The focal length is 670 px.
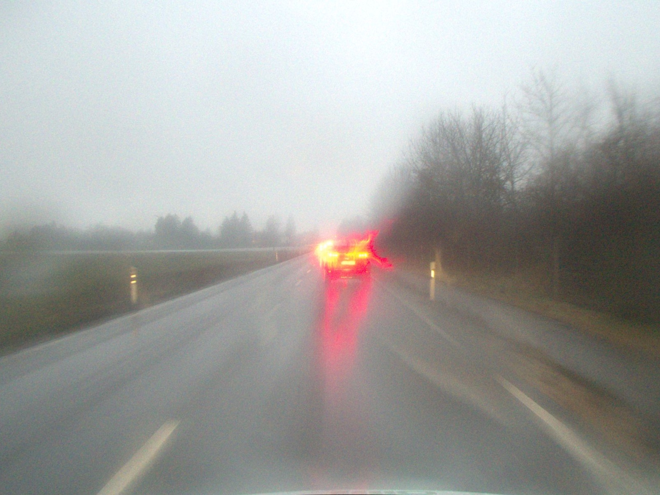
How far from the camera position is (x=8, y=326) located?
1427 cm

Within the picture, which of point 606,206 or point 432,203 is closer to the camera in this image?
point 606,206

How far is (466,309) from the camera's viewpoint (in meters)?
16.1

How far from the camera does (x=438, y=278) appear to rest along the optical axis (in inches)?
754

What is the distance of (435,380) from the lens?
25.4 feet

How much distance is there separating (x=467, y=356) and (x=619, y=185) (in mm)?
12876

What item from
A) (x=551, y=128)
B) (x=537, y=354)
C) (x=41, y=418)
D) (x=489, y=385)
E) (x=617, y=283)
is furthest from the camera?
(x=551, y=128)

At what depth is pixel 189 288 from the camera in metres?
27.1

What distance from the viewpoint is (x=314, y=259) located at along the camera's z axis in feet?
80.7

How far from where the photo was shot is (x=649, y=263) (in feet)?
52.4

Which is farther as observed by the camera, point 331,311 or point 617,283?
point 331,311

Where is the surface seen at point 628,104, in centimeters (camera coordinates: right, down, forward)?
(1039, -476, 2289)

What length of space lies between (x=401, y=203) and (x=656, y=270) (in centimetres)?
3753

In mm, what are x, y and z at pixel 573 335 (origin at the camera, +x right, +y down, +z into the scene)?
(4626, 1594, 12550)

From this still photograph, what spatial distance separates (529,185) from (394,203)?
28260mm

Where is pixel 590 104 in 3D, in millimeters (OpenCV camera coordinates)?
(12229, -6385, 30953)

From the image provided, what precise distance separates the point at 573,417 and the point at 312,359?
155 inches

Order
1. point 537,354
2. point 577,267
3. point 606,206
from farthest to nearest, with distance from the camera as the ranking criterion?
point 577,267 → point 606,206 → point 537,354

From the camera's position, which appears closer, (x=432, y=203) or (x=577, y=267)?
(x=577, y=267)

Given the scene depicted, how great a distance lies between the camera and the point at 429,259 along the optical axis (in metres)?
19.2

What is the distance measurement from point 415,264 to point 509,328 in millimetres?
6562

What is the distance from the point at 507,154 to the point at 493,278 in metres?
11.2

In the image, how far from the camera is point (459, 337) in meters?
11.2
